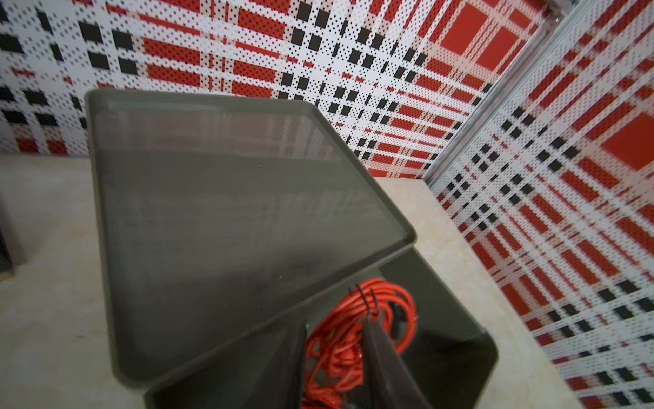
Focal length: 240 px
- Identify the one closer to the camera: the drawer at [226, 196] or the spot at pixel [418, 216]. Answer in a sentence.
- The drawer at [226, 196] is nearer the lens.
- Checking: how far is the spot at pixel [355, 160] from the drawer at [226, 196]? Tell me briefly.
- 0.133 m or so.
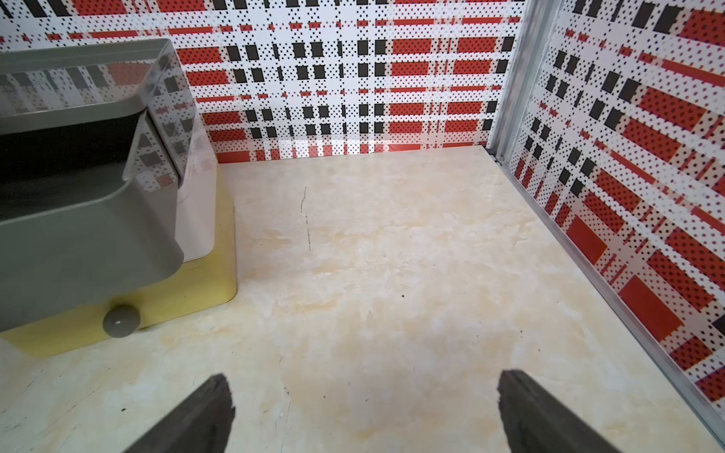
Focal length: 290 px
- Identify the one closer to the camera: the spot at pixel [64, 114] or the plaid wall at [350, 71]. Answer in a sentence.
- The spot at pixel [64, 114] is nearer the lens.
- Checking: how far is the plaid wall at [350, 71] from the spot at pixel [450, 266]? Tell me briefly.
- 0.376 m or so.
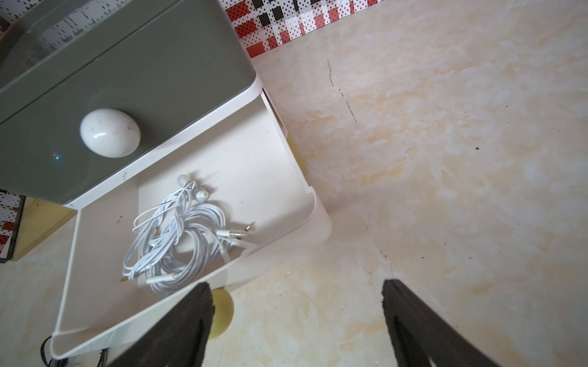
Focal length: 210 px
- Identify the one closer to the camera: the spot at pixel [227, 224] or the white knob at [109, 131]. Answer in a sentence.
- The white knob at [109, 131] is nearer the lens.
- Checking: how far is the spot at pixel [217, 225] from the white tier at [276, 152]? Tell me briefly.
- 0.087 m or so.
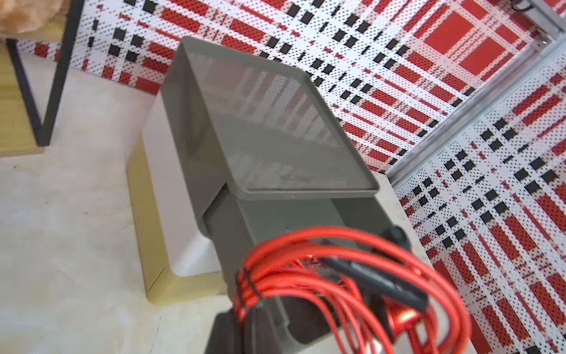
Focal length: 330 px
- Identify the one closer to the camera: the spot at pixel [96, 289] or the spot at pixel [193, 302]. Answer in a sentence.
- The spot at pixel [96, 289] is nearer the lens.
- Checking: how far is the spot at pixel [36, 105] from the spot at pixel [193, 302]? Tell me briefly.
- 0.339 m or so.
